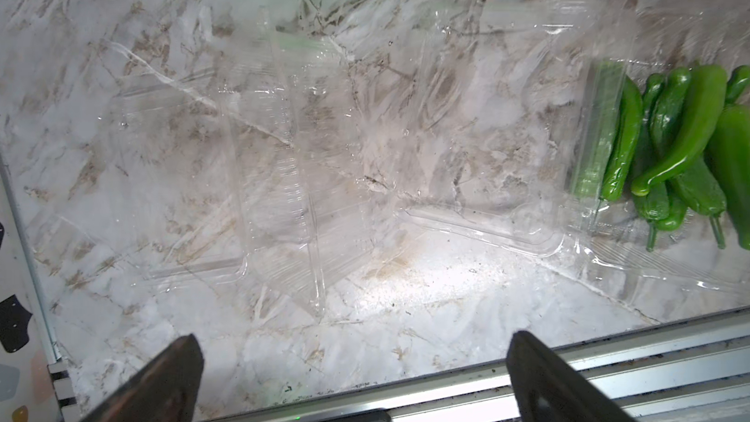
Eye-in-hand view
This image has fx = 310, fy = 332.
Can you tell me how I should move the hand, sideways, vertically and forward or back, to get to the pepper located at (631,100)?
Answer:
0.219 m right, 0.023 m up, 0.182 m forward
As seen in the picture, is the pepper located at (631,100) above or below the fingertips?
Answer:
above
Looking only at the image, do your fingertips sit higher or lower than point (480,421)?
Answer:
higher
